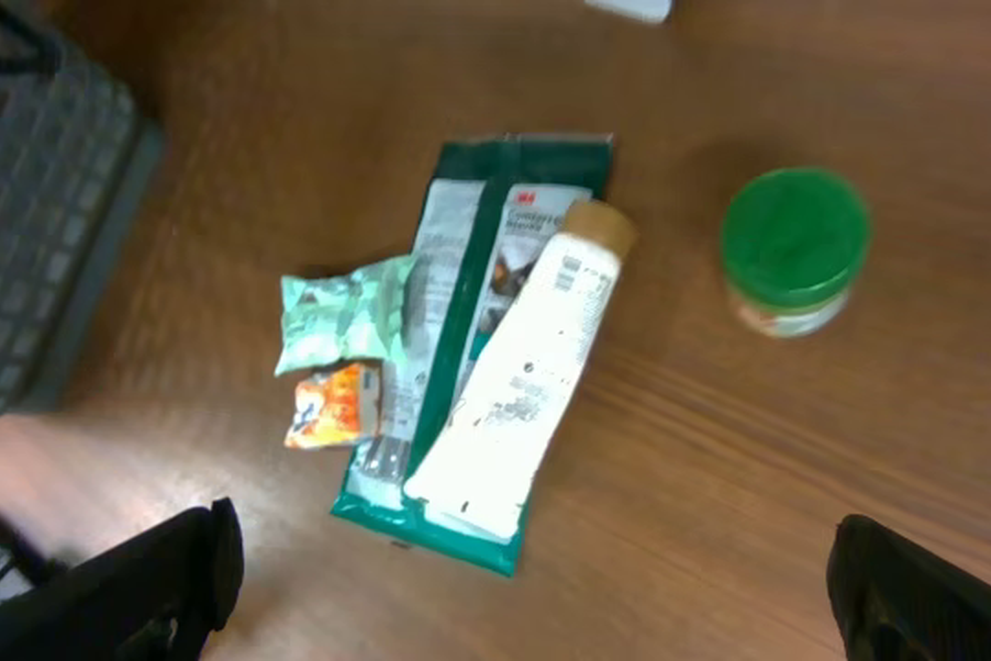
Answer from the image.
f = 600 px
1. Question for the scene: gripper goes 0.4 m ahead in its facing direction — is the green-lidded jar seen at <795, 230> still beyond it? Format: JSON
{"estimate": false}
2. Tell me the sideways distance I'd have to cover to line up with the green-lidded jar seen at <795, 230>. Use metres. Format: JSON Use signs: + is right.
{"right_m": 0.133}
